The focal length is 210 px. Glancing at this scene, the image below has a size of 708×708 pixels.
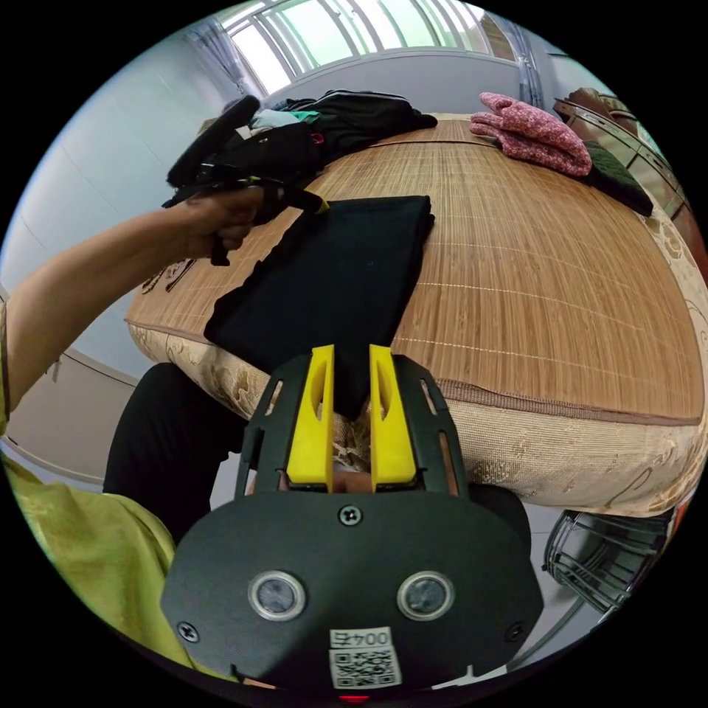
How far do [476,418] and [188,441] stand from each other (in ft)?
1.561

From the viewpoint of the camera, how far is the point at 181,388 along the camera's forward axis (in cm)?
34.1

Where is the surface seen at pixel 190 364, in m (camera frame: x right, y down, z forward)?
(-0.313, 0.007, 0.317)

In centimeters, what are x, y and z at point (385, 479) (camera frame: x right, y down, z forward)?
(1.0, 3.9, 6.1)

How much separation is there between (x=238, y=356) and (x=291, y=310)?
0.092 metres

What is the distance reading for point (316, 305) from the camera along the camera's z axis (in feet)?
0.712

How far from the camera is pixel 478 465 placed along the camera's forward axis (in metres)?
0.145

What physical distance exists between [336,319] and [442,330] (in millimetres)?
105

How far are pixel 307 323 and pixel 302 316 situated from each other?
0.014 m

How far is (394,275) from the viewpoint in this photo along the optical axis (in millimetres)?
201

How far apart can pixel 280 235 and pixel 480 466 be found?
1.605 ft

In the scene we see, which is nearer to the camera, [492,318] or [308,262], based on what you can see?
[492,318]

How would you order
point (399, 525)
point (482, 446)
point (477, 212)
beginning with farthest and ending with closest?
point (477, 212) > point (482, 446) > point (399, 525)

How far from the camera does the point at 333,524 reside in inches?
1.69

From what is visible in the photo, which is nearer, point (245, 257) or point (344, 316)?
point (344, 316)

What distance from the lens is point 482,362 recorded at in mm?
165

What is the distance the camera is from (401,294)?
0.195 m

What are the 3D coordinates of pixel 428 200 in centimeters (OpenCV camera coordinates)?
(10.1, -22.0, 22.3)

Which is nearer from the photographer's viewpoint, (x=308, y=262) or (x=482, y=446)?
(x=482, y=446)

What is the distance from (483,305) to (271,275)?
0.893 feet

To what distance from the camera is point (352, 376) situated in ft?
0.575

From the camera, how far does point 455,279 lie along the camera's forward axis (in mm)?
208

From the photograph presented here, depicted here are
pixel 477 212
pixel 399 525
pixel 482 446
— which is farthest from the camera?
pixel 477 212
